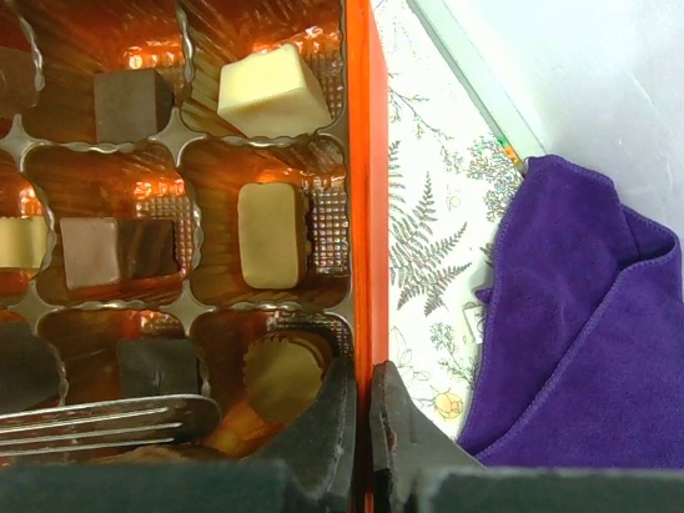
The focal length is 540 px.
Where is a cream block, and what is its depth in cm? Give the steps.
Pixel: (270, 96)
Opposite edges: (219, 114), (317, 81)
Apparent size = √((317 − 219)² + (114 − 81)²) = 103 px
Actual size ≈ 2.8 cm
Depth = focal length × actual size ÷ apparent size = 540 × 2.8 ÷ 103 = 14.7 cm
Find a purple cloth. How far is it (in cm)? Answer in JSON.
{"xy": [597, 386], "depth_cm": 31.6}
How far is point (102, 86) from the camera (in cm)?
16.1
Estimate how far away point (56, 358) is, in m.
0.166
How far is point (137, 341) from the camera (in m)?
0.158
